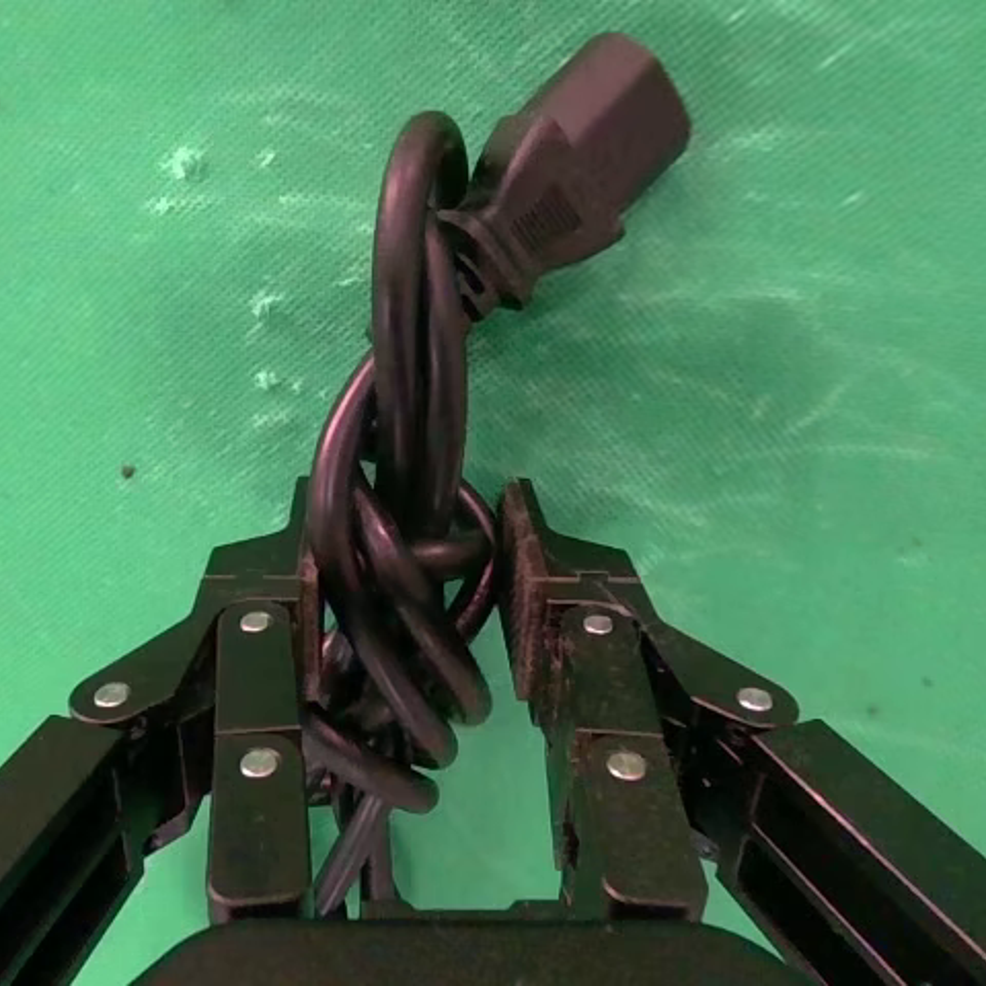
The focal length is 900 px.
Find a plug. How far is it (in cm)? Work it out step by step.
Position in the image: (594, 138)
Endpoints: (461, 269), (669, 80)
Span in pixels = sqrt((669 - 461)^2 + (269 - 80)^2) = 281 px
Actual span ≈ 4.4 cm
Distance from the camera = focal length * actual span / span in pixels = 900 * 4.4 / 281 = 14.1 cm
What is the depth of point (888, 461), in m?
0.176
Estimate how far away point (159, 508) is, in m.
0.204
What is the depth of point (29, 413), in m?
0.201
